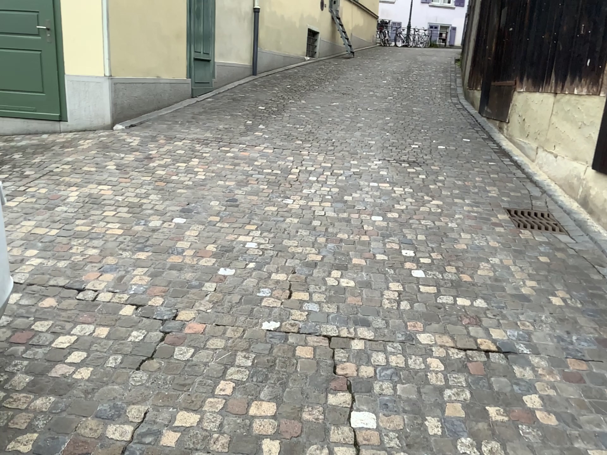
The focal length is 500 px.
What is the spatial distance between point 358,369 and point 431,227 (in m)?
1.93

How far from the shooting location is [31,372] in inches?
83.8

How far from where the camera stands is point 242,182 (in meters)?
4.68

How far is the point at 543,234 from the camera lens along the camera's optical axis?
155 inches

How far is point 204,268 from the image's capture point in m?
3.13

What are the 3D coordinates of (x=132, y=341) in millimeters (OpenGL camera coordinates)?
(-786, -538, -2389)

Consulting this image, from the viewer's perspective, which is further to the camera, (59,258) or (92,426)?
(59,258)

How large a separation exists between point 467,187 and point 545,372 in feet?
9.29

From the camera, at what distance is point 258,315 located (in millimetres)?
2670

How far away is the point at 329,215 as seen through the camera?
4.05 m

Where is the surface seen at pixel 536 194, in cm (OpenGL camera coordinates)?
(231, 33, -491)

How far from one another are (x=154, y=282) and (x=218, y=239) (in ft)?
2.34

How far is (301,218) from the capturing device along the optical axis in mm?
3984

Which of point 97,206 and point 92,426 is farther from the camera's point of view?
point 97,206

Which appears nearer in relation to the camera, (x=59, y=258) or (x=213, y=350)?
(x=213, y=350)

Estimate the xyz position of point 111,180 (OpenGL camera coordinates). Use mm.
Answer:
(-1684, 429, -4535)

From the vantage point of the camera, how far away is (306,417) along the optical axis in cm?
200

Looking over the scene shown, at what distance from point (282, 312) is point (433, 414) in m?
0.97

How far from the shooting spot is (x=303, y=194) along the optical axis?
14.7 ft

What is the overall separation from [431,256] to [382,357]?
1.27 m

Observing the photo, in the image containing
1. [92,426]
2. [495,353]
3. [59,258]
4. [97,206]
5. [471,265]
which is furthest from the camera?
[97,206]

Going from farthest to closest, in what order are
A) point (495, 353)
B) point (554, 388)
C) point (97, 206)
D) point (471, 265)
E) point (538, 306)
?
point (97, 206), point (471, 265), point (538, 306), point (495, 353), point (554, 388)

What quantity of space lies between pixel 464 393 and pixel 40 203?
3359 millimetres
